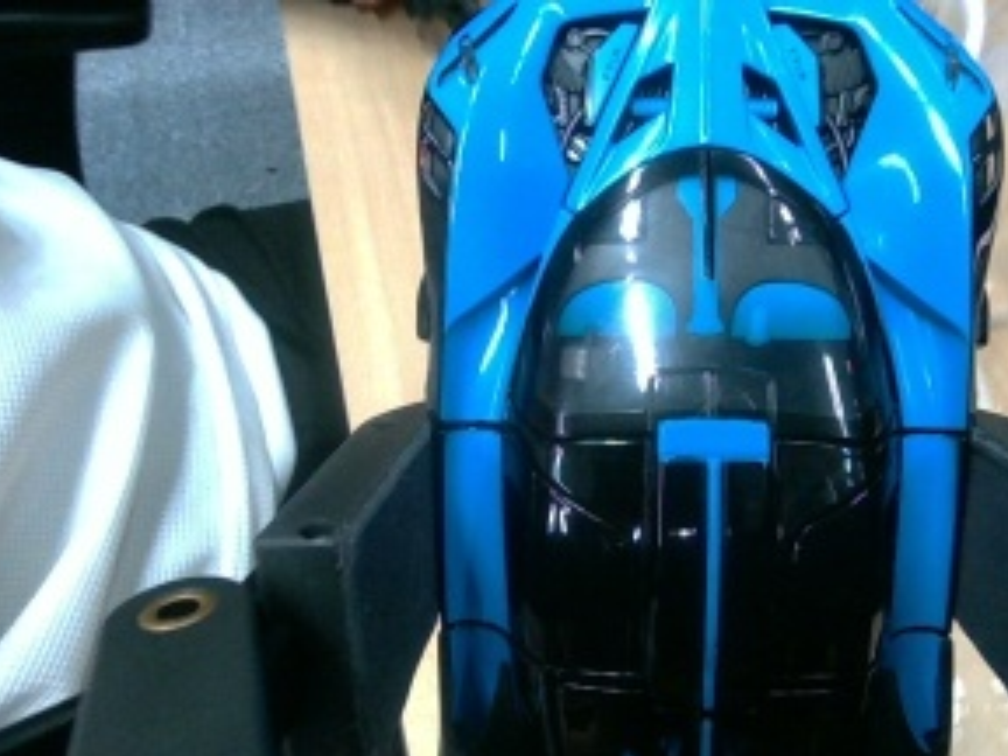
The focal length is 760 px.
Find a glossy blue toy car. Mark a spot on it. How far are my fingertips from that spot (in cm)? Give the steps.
Where the fingertips would meet: pixel (675, 463), depth ≈ 11.2 cm
Glossy blue toy car: pixel (712, 166), depth ≈ 7.6 cm
Ahead = object depth − fingertip depth = 7.6 − 11.2 = -3.6 cm
Right of the fingertips ≈ 0.1 cm
Down from the fingertips ≈ -3.2 cm
Straight-line distance = √(ahead² + right² + down²) = √((-3.6)² + 0.1² + (-3.2)²) = 4.8 cm
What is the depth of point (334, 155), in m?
0.415
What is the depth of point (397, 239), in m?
0.389
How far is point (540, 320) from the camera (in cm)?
7.6
